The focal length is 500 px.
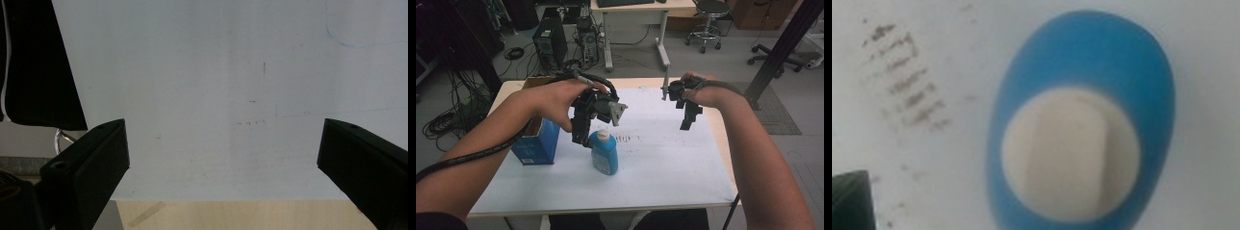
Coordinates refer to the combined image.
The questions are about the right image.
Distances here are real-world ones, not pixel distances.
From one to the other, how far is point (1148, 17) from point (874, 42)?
16.6cm

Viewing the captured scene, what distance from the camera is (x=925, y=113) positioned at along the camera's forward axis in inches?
12.59

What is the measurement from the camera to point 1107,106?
110mm

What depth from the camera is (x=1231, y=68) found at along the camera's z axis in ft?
0.940

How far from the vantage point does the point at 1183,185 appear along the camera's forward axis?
301 mm

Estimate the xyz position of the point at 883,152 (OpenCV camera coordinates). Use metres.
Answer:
(-0.097, 0.025, 0.329)

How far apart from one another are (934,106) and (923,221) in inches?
3.06

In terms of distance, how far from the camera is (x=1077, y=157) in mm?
108

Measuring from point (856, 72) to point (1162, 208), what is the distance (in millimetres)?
209

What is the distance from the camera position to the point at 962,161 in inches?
12.65

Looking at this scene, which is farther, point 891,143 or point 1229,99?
point 891,143

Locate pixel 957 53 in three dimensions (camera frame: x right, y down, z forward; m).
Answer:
(-0.047, -0.036, 0.311)

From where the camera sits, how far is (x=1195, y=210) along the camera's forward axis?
0.302m

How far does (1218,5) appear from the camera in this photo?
0.283 meters

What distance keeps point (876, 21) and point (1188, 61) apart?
0.188 metres

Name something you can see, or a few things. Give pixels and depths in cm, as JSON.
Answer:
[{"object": "blue bottle", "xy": [1082, 139], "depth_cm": 10.6}]
